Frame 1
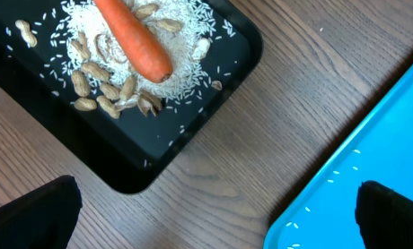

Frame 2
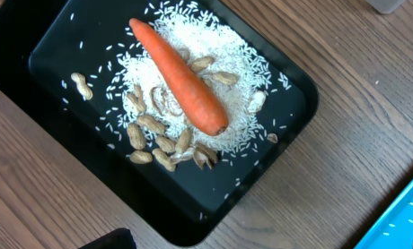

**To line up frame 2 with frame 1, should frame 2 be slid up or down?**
up

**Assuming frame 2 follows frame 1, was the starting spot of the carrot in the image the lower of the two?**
no

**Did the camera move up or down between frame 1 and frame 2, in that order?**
up

